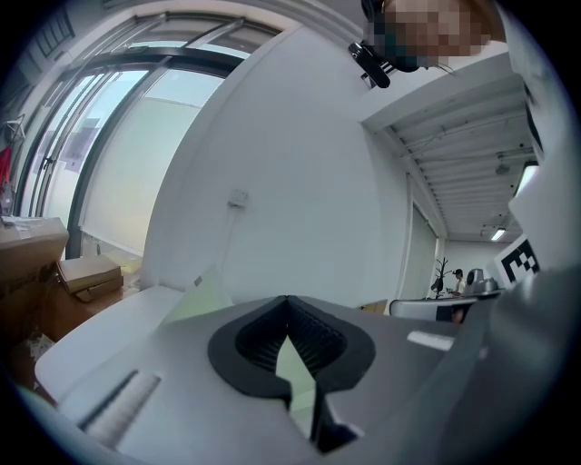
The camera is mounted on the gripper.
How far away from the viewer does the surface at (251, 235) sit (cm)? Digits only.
65.7

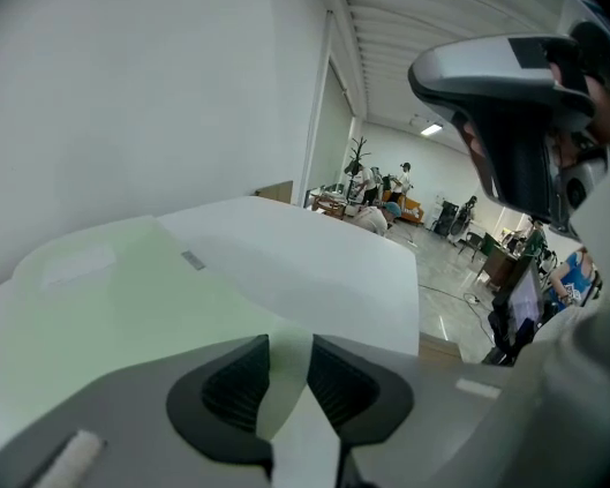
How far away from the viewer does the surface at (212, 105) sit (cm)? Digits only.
48.1

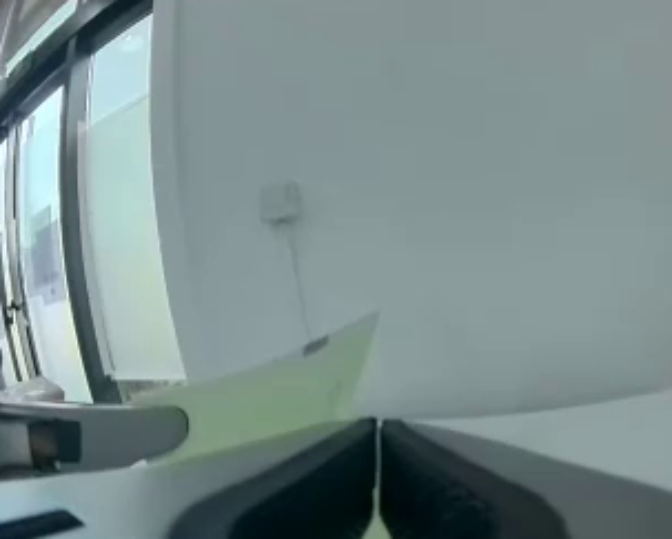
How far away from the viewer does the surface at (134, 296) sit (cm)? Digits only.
140.2

